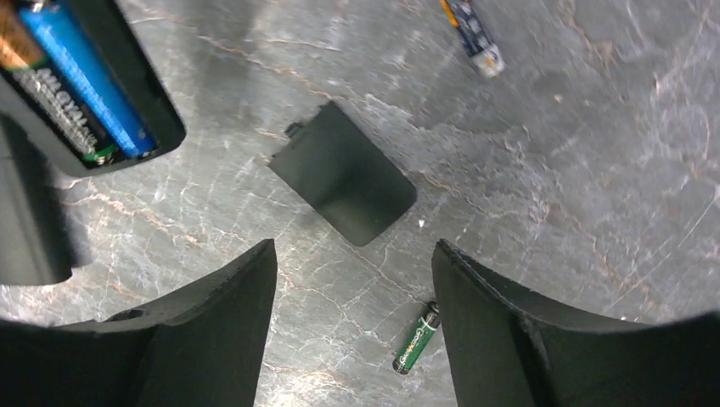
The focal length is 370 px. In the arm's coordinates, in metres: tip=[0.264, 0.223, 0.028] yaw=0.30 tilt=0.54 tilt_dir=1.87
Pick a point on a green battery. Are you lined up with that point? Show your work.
Green battery: at (428, 322)
Where the gripper would land: (354, 226)
Offset right in the image ≈ 0.035 m
Offset up in the image ≈ -0.049 m
Image right, in the arm's axes = (cos(yaw), sin(yaw)) = (cos(0.30), sin(0.30)) = (0.955, 0.296)
Image up, in the arm's axes = (-sin(yaw), cos(yaw)) = (-0.296, 0.955)
Move = offset right · image right + offset up · image up = 0.035 · (0.955, 0.296) + (-0.049) · (-0.296, 0.955) = (0.048, -0.036) m
New position = tip + move = (0.264, 0.223) + (0.048, -0.036) = (0.312, 0.187) m
Distance to move = √(0.048² + (-0.036)²) = 0.060 m
Lined up (within 0.02 m)? 0.060 ≥ 0.02, so no
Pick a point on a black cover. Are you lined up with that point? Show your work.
Black cover: at (331, 164)
Where the gripper would land: (354, 226)
Offset right in the image ≈ -0.010 m
Offset up in the image ≈ 0.029 m
Image right, in the arm's axes = (cos(yaw), sin(yaw)) = (cos(0.30), sin(0.30)) = (0.955, 0.296)
Image up, in the arm's axes = (-sin(yaw), cos(yaw)) = (-0.296, 0.955)
Move = offset right · image right + offset up · image up = -0.010 · (0.955, 0.296) + 0.029 · (-0.296, 0.955) = (-0.018, 0.025) m
New position = tip + move = (0.264, 0.223) + (-0.018, 0.025) = (0.246, 0.248) m
Distance to move = √((-0.018)² + 0.025²) = 0.031 m
Lined up (within 0.02 m)? 0.031 ≥ 0.02, so no
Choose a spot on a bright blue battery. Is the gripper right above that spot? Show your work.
Bright blue battery: at (48, 20)
Where the gripper would land: (354, 226)
Offset right in the image ≈ -0.068 m
Offset up in the image ≈ 0.079 m
Image right, in the arm's axes = (cos(yaw), sin(yaw)) = (cos(0.30), sin(0.30)) = (0.955, 0.296)
Image up, in the arm's axes = (-sin(yaw), cos(yaw)) = (-0.296, 0.955)
Move = offset right · image right + offset up · image up = -0.068 · (0.955, 0.296) + 0.079 · (-0.296, 0.955) = (-0.088, 0.055) m
New position = tip + move = (0.264, 0.223) + (-0.088, 0.055) = (0.176, 0.278) m
Distance to move = √((-0.088)² + 0.055²) = 0.104 m
Lined up (within 0.02 m)? 0.104 ≥ 0.02, so no
